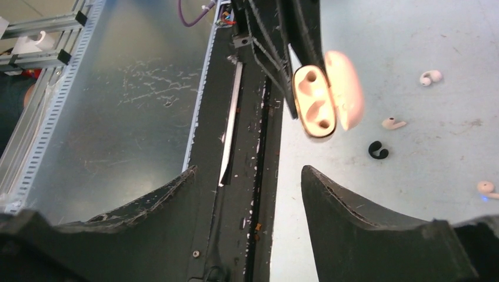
Is the cream charging case at (325, 101) still farther away than 0.75 inches along the line the tool tip is pointing? Yes
Are you pointing at the cream charging case at (325, 101) closely enough that the miss is under 1 inch? No
how far is the black earbud at (375, 146) off the gripper centerline, left or right? (in inches) Number only. Use signs: + is right. +6.9
For alignment with the white C-shaped earbud at (430, 76), what lateral step should the arm take? (in inches) Number only. Positive means right. +10.4
Where does the cream earbud at (389, 123) sit laterally compared with the fingertips? (in inches) Number only. Count right as positive. +7.7
